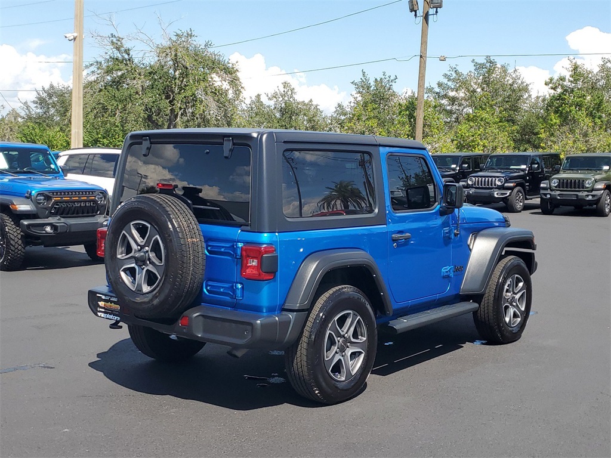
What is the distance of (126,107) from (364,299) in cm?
2747

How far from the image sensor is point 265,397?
16.8 feet

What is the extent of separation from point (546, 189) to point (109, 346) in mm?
18080

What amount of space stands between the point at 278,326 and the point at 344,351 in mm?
722

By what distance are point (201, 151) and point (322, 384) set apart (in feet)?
6.08

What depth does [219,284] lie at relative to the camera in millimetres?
4723

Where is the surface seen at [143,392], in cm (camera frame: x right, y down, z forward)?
(-121, 122, 521)

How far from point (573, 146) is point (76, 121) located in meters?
26.0

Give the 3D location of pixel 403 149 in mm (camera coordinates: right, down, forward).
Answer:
(827, -666, 5887)

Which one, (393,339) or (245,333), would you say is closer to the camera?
(245,333)

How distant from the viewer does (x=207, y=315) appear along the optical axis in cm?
464

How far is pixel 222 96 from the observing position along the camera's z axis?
109ft

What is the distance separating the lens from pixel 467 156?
89.5 ft

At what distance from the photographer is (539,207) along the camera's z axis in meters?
25.2

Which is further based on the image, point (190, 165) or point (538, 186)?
point (538, 186)

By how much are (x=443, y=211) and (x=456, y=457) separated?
2532 millimetres

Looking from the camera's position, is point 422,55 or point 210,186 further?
point 422,55

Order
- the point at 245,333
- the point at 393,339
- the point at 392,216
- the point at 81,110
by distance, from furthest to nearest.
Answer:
the point at 81,110
the point at 393,339
the point at 392,216
the point at 245,333

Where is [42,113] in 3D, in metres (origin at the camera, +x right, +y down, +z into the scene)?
(-24.95, -10.99, 66.19)

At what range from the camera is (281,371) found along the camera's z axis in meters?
5.79

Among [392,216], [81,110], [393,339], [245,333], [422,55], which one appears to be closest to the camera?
[245,333]

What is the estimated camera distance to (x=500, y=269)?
6.54 metres

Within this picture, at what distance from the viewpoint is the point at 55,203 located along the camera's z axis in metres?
10.8
